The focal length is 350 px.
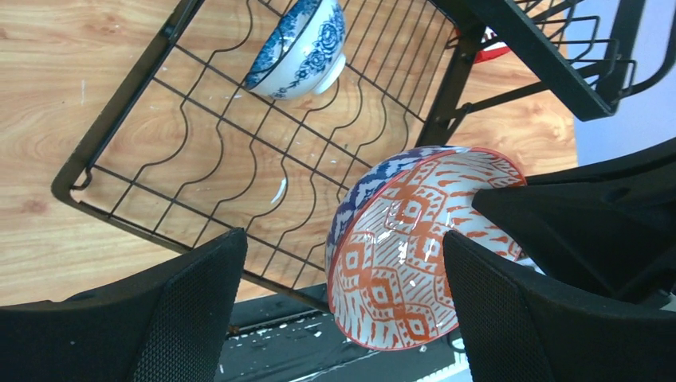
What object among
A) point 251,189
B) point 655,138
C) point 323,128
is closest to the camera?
point 251,189

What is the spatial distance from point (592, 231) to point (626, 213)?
0.81 inches

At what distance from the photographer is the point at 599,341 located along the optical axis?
0.045 metres

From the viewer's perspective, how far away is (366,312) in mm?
192

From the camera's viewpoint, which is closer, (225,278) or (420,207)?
(225,278)

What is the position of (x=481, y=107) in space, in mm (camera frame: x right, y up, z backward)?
(140, 89, -350)

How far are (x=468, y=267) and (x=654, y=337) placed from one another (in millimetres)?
62

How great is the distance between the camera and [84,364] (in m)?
0.047

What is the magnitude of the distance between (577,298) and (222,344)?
0.272 feet

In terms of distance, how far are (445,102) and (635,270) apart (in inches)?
12.88

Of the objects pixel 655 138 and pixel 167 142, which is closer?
pixel 167 142

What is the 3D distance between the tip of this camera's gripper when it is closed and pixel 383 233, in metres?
0.067

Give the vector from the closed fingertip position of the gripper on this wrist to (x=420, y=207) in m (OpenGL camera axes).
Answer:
(0.048, 0.011, -0.063)

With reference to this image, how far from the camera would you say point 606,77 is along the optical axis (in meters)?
0.234

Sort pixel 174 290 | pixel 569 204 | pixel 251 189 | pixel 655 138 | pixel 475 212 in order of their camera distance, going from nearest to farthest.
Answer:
pixel 174 290
pixel 569 204
pixel 475 212
pixel 251 189
pixel 655 138

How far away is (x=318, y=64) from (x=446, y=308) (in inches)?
9.32

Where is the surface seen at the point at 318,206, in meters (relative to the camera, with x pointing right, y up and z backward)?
(-0.029, -0.013, -0.387)

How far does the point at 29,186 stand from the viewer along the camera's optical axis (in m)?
0.281

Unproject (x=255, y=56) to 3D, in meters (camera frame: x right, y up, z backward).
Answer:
(-0.094, 0.146, -0.363)

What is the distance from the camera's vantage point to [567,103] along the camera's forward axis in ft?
0.723

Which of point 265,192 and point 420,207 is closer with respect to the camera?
point 420,207

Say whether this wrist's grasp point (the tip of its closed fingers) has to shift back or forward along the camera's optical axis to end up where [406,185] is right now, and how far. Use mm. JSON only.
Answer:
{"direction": "forward", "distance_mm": 50}

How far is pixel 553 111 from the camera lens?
58.8 centimetres

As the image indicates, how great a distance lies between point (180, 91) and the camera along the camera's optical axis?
32.0cm

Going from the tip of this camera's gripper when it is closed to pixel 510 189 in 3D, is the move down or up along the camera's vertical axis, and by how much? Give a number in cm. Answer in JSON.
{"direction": "up", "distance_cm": 2.1}

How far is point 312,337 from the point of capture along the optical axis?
0.385 meters

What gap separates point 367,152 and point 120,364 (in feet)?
1.228
